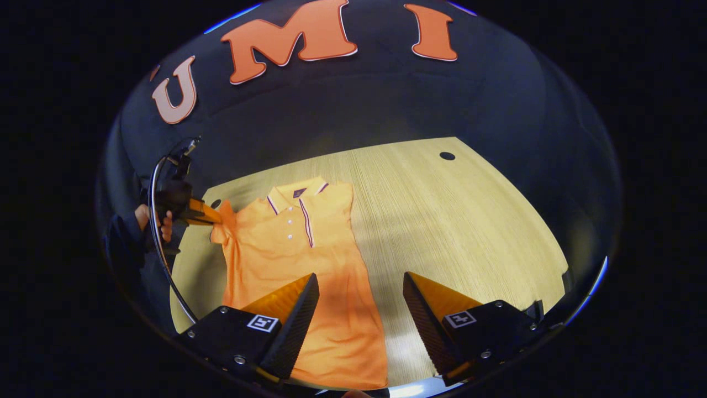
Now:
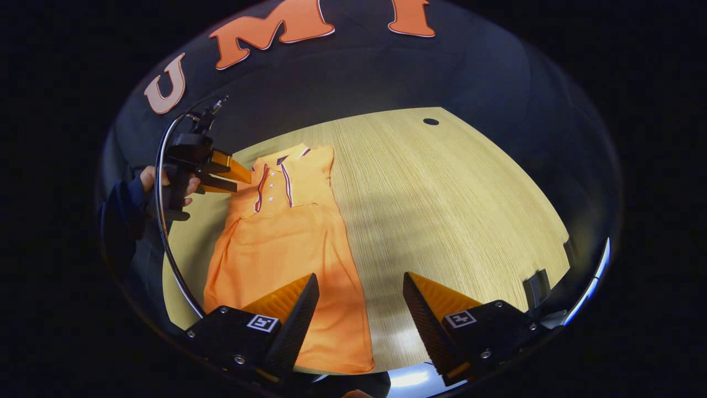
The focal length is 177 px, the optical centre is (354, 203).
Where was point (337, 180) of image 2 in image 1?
[357, 221]
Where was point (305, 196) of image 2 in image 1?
[326, 237]
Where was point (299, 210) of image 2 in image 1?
[320, 251]
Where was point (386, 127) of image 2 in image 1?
[404, 162]
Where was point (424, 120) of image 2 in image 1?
[440, 154]
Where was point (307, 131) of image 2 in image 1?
[323, 161]
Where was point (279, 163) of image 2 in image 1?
[297, 197]
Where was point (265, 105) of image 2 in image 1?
[282, 130]
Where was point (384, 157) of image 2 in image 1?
[403, 198]
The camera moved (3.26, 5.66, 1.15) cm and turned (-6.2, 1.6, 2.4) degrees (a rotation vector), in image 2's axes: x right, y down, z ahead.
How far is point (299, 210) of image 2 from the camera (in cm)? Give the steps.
Same point in image 1: (320, 251)
Lens distortion: too large to triangulate
Depth ≈ 31.9 cm
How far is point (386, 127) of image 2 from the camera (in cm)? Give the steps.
Same point in image 1: (404, 162)
Lens distortion: too large to triangulate
Depth ≈ 48.1 cm
